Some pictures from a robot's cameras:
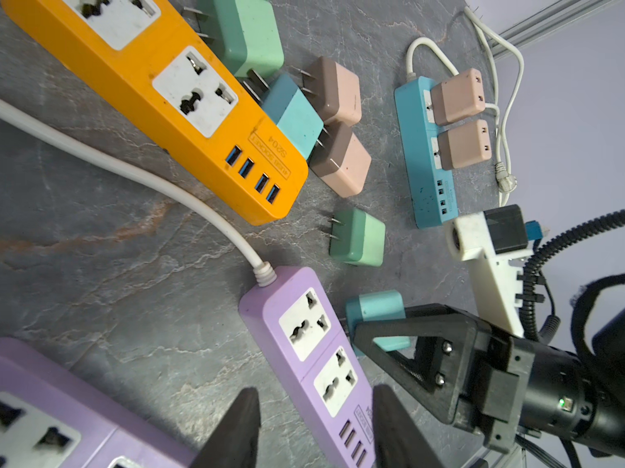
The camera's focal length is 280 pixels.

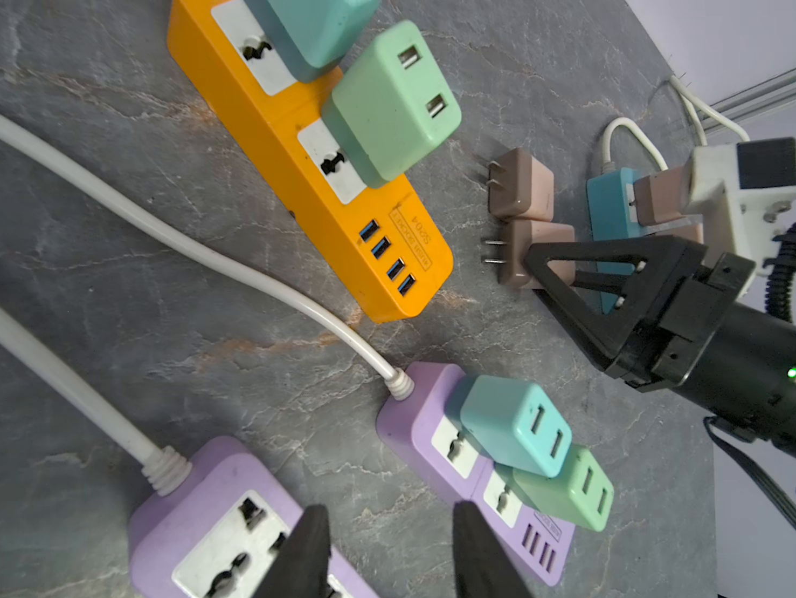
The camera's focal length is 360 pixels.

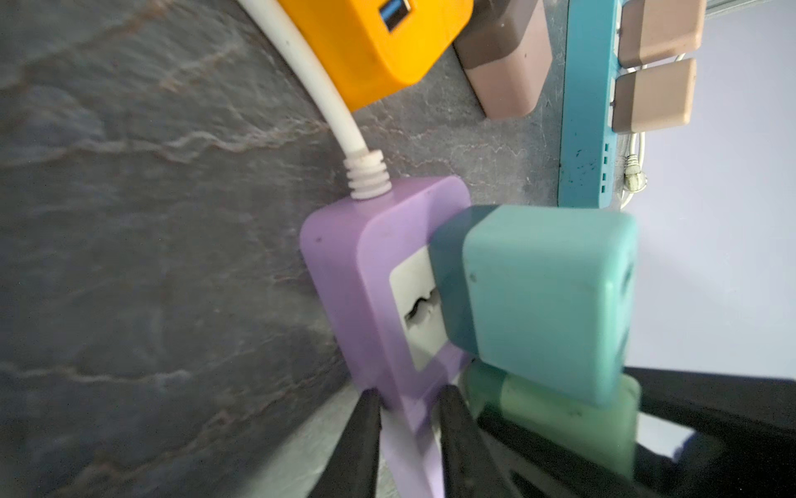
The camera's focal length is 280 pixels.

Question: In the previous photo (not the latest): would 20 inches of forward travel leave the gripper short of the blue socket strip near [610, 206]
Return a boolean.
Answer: False

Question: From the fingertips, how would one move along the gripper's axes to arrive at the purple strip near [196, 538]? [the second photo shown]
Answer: Left: 2.5 inches, then down: 1.2 inches, then forward: 0.7 inches

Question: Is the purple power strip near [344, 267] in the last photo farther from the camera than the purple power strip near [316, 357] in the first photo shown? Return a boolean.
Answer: False

